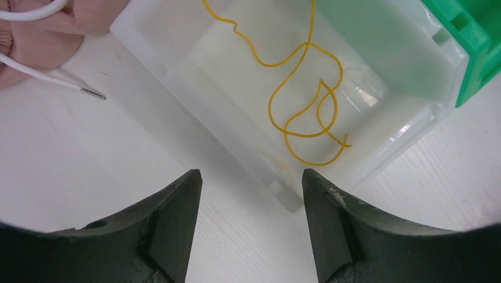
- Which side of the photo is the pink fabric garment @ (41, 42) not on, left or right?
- right
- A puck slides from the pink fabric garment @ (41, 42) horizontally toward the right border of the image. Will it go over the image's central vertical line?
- yes
